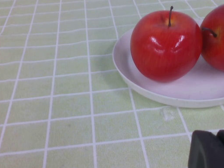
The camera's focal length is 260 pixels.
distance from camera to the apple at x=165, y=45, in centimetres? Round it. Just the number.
28
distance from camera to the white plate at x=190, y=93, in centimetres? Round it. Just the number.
31
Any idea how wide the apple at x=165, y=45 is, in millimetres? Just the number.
78
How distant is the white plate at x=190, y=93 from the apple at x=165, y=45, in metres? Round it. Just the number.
0.07
